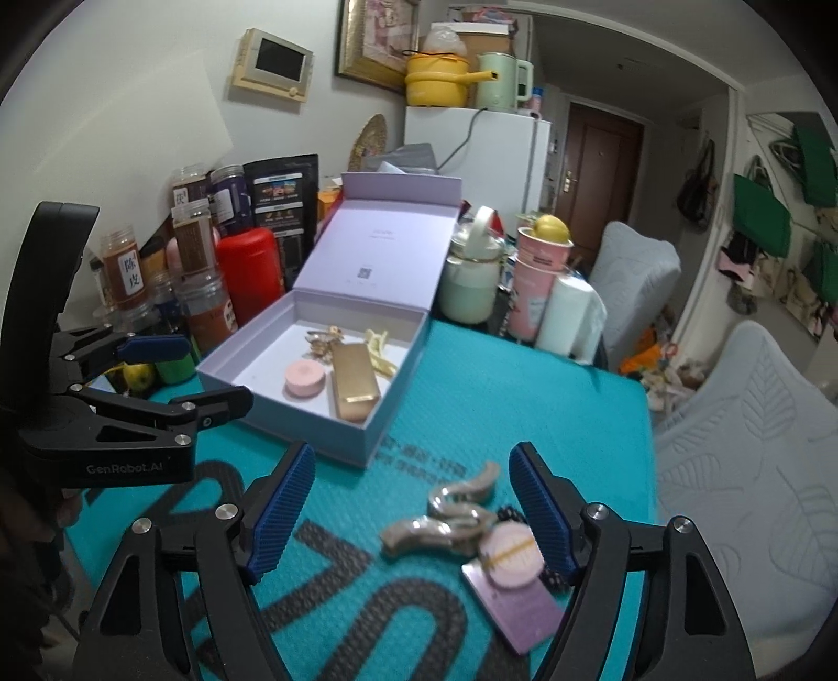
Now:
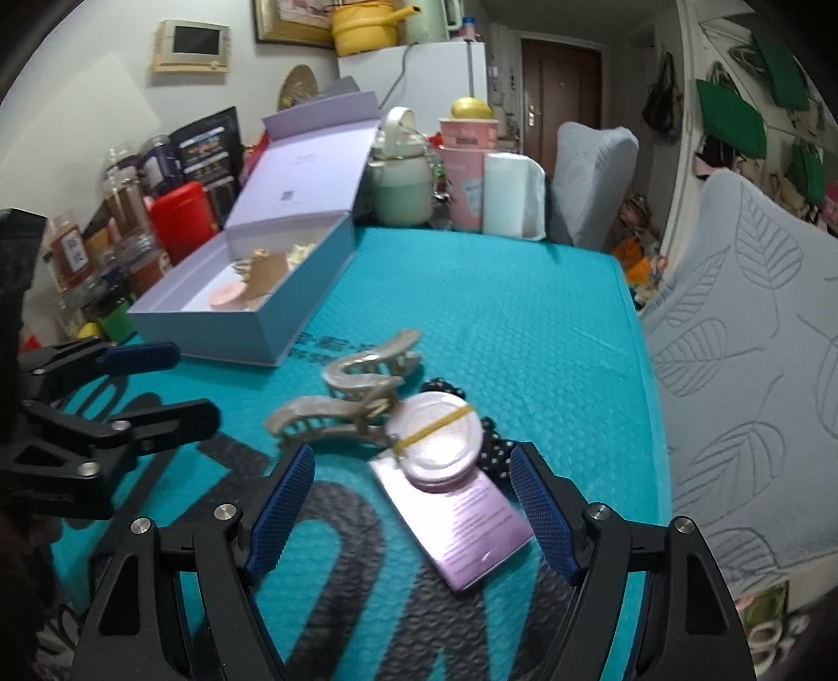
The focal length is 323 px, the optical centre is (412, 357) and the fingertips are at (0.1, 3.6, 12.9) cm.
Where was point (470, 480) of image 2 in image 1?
[533, 586]
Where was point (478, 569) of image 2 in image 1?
[532, 640]
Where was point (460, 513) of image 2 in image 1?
[524, 606]
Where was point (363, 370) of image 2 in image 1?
[460, 498]
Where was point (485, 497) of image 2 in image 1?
[540, 596]
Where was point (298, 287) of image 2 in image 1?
[390, 397]
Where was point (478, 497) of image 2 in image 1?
[536, 596]
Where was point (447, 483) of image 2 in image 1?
[518, 588]
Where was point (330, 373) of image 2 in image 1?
[435, 499]
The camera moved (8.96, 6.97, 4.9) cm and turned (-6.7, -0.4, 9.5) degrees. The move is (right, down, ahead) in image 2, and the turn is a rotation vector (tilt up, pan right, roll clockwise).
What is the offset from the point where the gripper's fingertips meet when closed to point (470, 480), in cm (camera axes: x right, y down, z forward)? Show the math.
In image 1: (533, 586)
Lens distortion: too large to triangulate
Estimated depth ~ 16.2 cm
Right of the camera ~ 3.1 cm
Down from the camera ~ 6.6 cm
Offset = (right, down, depth) - fingertips = (3.1, 6.6, 16.2) - (0.1, 3.6, 12.9) = (3.0, 3.0, 3.3) cm
Is that point where the fingertips would close? no
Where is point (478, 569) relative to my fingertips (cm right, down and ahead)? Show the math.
In image 1: (532, 640)
Lens distortion: too large to triangulate
Estimated depth ~ 12.7 cm
Right of the camera ~ 3.1 cm
Down from the camera ~ 10.0 cm
Offset = (right, down, depth) - fingertips = (3.1, 10.0, 12.7) - (0.1, 3.6, 12.9) = (3.0, 6.4, -0.2) cm
Is that point where the fingertips would close? no
